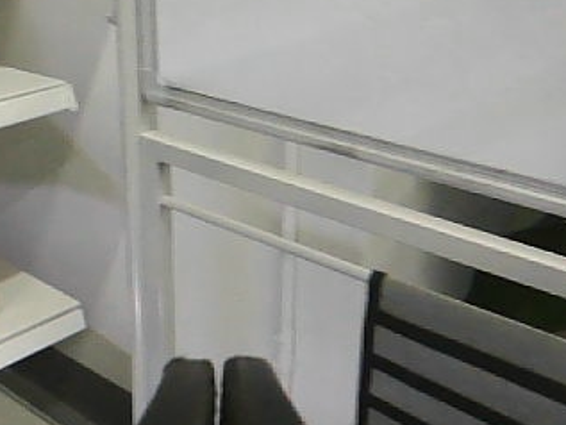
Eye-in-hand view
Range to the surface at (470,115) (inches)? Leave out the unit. 24.0
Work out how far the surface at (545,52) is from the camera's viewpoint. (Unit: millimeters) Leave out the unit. 567
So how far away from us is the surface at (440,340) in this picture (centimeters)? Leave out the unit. 67.1
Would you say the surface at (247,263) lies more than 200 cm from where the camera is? nope
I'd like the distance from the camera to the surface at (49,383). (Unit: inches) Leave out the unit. 61.3
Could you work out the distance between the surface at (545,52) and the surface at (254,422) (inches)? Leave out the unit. 20.2
